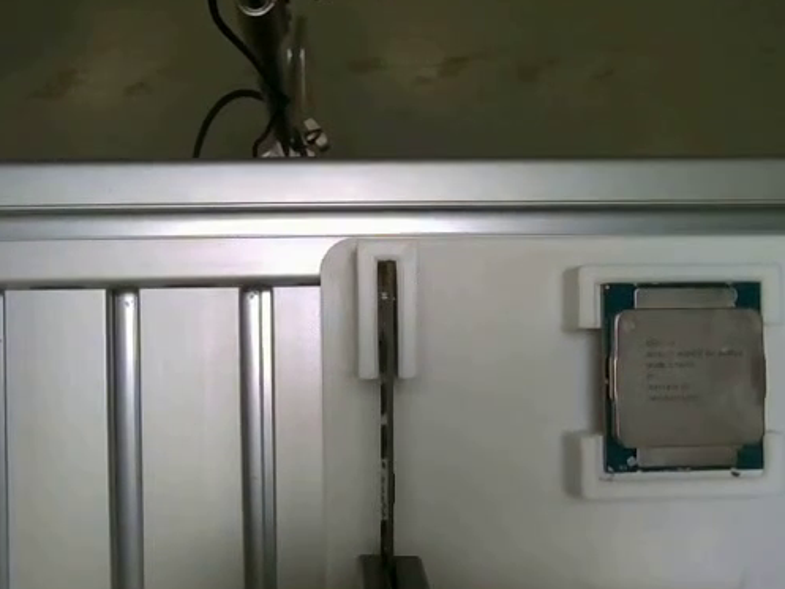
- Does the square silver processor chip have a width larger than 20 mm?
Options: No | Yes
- Yes
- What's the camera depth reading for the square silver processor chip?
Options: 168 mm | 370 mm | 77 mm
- 168 mm
